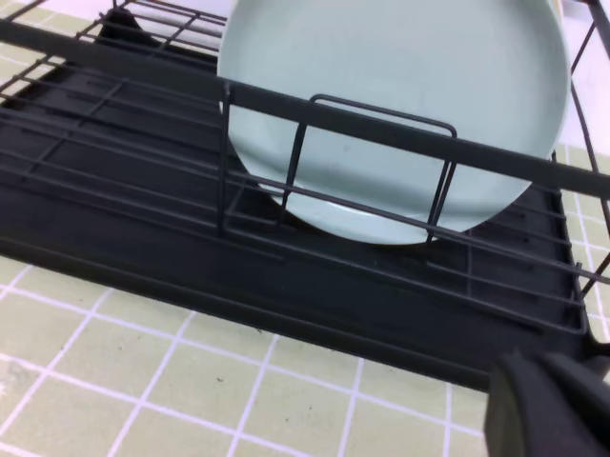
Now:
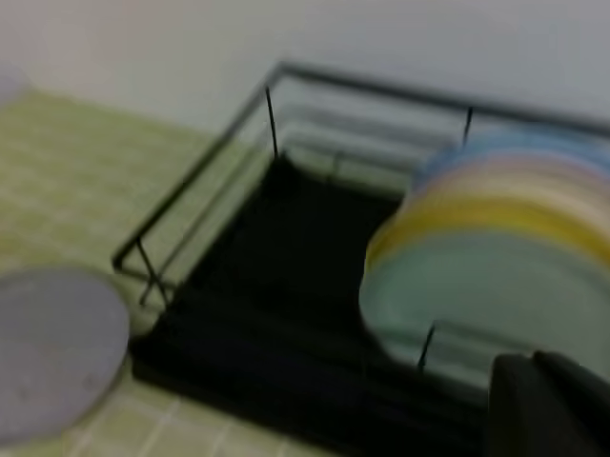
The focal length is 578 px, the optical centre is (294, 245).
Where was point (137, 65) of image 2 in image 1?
out of view
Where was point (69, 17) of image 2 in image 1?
out of view
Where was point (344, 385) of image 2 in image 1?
[187, 218]
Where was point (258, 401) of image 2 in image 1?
[67, 232]
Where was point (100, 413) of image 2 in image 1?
out of view
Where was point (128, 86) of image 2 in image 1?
out of view
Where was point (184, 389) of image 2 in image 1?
out of view
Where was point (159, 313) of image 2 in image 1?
out of view
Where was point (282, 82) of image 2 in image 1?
out of view
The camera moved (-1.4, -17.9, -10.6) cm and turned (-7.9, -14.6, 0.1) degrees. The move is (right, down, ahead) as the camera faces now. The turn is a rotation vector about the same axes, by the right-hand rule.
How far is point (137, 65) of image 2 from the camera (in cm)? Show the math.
Same point in image 1: out of view, so can't triangulate
Estimated depth ≈ 66.5 cm
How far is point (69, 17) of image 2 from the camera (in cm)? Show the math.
Same point in image 1: out of view, so can't triangulate
Estimated depth ≈ 65.0 cm
